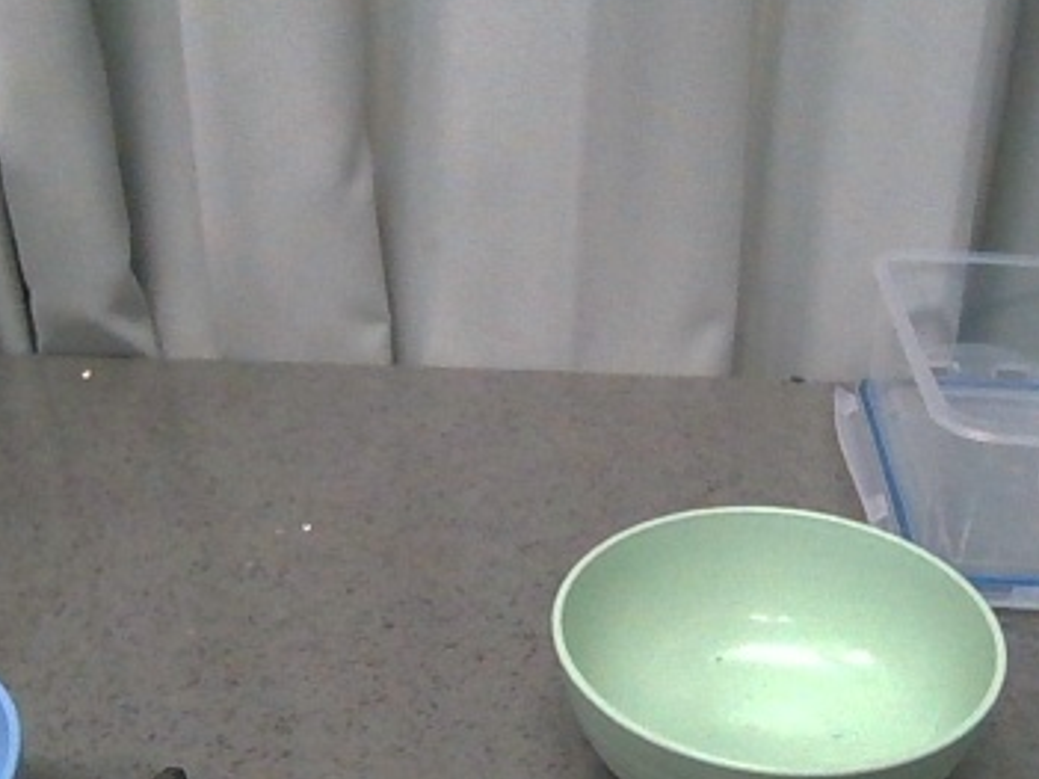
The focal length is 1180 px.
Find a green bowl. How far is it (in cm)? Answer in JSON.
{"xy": [779, 670], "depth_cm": 41.4}
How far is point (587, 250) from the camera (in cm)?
63.4
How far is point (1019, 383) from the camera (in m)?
0.643
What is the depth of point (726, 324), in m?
0.658
